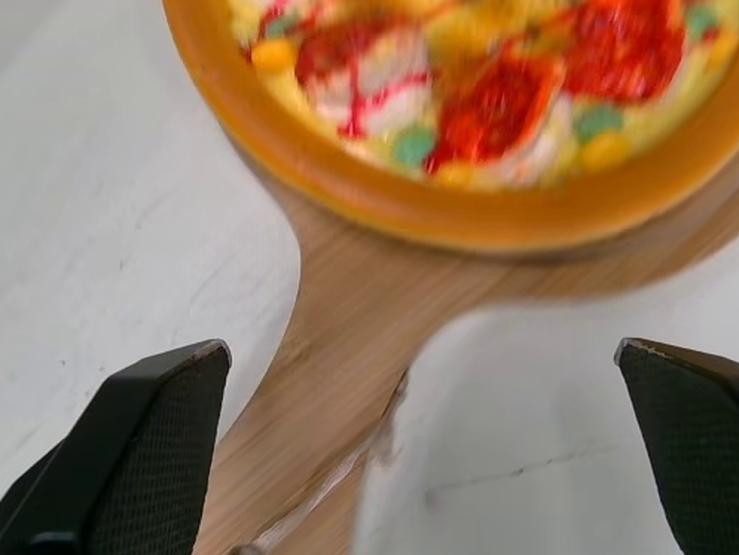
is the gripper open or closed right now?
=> it's open
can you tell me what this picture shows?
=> a pizza with colorful toppings sits on a wood-look paddle against a white surface, with two black gripper fingers at the bottom corners.
am i right that pixel (x=671, y=417) is further from camera than the pizza at pixel (x=498, y=48)
Return a boolean.
=> false
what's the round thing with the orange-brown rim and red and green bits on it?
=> a pizza
Guess how far the peel handle at pixel (x=338, y=406) is from the lens. In cm, please.
=> around 14.5 centimeters
In the actual world, the pizza at pixel (x=498, y=48) is how far from the peel handle at pixel (x=338, y=406)? In cm, please.
=> around 9.9 centimeters
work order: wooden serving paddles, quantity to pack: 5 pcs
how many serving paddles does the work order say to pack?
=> 5 pcs
